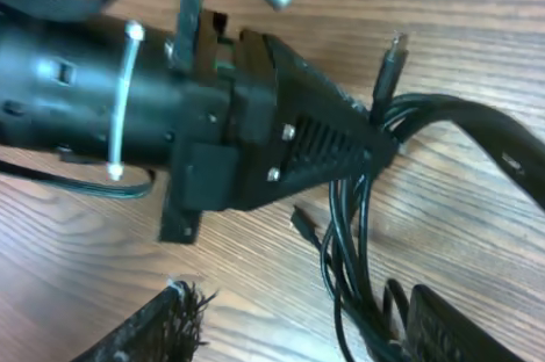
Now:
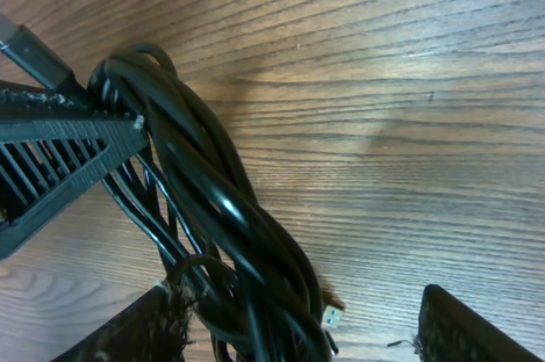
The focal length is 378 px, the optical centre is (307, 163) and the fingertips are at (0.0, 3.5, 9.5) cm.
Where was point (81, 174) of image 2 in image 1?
[341, 168]
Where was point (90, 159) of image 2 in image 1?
[350, 159]
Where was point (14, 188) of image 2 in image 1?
[291, 155]
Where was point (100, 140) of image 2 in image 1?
[368, 149]
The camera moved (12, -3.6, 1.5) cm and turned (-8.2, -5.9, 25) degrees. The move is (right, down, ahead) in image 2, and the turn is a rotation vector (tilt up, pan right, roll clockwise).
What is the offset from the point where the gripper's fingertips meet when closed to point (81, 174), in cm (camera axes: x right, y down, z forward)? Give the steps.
Match in image 1: (341, 168)
Lens distortion: small
With the camera's turn undone = (341, 168) rotated by (8.2, 5.9, -25) degrees = (367, 91)
Shift in x = 367 - 81 = 286 px
Pixels from centre = 367 - 307 = 60 px
Depth = (focal length · move right - pixels from centre · move ahead) / shift = (378 · 12 - 60 · 1.5) / 286 = (4536 - 90) / 286 = 4446 / 286 = 15.5 cm
Right of the camera = (x - centre x) · depth / focal length = (81 - 307) · 15.5 / 378 = -9.3 cm
Down from the camera = (y - centre y) · depth / focal length = (174 - 163) · 15.5 / 378 = 0.5 cm
From the fingertips = (right, down, depth) - fingertips = (-9.3, 0.5, 15.5) - (0.0, 3.5, 9.5) = (-9.3, -3.0, 6.0) cm
Is that point where the fingertips would close? no
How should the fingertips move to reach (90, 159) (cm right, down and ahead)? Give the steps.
Match in image 1: (350, 159)
Lens distortion: small
With the camera's turn undone = (350, 159) rotated by (8.2, 5.9, -25) degrees = (372, 79)
Shift in x = 372 - 90 = 282 px
Pixels from centre = 372 - 307 = 65 px
Depth = (focal length · move right - pixels from centre · move ahead) / shift = (378 · 12 - 65 · 1.5) / 282 = (4536 - 97.5) / 282 = 4438.5 / 282 = 15.7 cm
Right of the camera = (x - centre x) · depth / focal length = (90 - 307) · 15.7 / 378 = -9.0 cm
Down from the camera = (y - centre y) · depth / focal length = (159 - 163) · 15.7 / 378 = -0.2 cm
From the fingertips = (right, down, depth) - fingertips = (-9.0, -0.2, 15.7) - (0.0, 3.5, 9.5) = (-9.0, -3.7, 6.2) cm
Is that point where the fingertips would close? no
